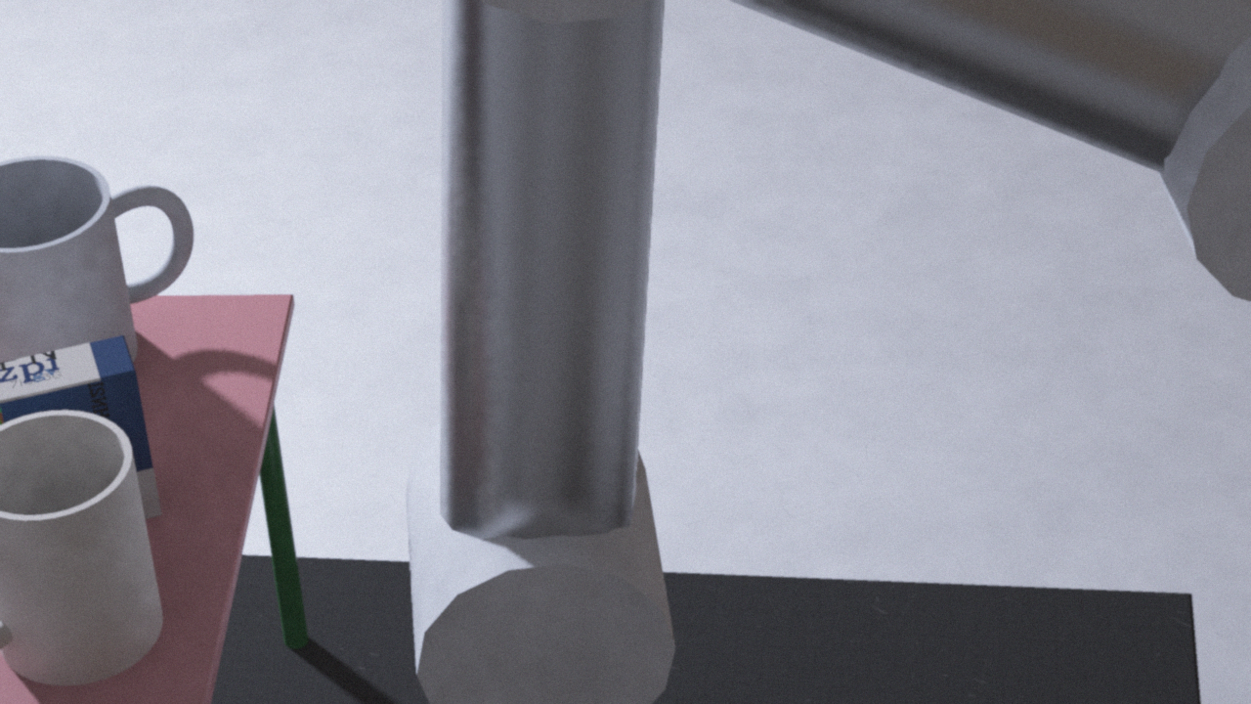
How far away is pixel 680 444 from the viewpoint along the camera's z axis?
8.532 ft

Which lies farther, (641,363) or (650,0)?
(641,363)

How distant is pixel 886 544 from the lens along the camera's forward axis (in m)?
2.482

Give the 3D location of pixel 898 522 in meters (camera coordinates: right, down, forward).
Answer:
(0.242, 0.151, 2.504)

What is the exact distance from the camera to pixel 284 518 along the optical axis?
1.384m

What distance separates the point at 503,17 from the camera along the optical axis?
98.2 centimetres

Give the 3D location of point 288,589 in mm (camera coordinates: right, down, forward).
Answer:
(-168, 118, 1410)

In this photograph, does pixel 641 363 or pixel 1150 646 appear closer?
pixel 641 363

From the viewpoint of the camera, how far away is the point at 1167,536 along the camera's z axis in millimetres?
2476

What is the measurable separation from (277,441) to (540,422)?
0.302 meters

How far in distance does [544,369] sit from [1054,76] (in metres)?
0.224

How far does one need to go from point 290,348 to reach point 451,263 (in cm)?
168.9

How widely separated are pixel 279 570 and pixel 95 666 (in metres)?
0.274

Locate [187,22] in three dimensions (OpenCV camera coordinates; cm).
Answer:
(-50.1, -37.6, 323.0)

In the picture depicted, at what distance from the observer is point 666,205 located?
2905 millimetres

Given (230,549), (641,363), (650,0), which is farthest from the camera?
(230,549)

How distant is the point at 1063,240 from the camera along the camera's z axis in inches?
111.50

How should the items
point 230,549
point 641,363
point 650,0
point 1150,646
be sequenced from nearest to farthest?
point 650,0 < point 641,363 < point 230,549 < point 1150,646

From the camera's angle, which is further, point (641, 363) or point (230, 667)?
point (230, 667)

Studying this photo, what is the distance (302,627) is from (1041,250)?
1.524 metres

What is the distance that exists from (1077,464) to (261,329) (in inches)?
53.93

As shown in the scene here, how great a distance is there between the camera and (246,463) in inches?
48.92

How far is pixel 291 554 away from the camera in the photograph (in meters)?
1.399
